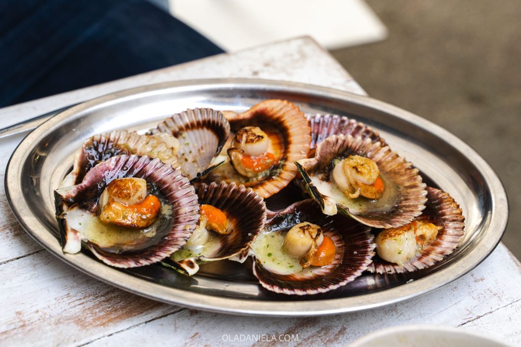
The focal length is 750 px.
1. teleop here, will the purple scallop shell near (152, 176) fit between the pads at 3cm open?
no
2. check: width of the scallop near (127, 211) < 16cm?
yes
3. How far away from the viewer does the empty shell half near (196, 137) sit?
48.3cm
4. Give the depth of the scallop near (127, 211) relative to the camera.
41.8cm
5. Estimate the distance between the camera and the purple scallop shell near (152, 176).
44.3cm
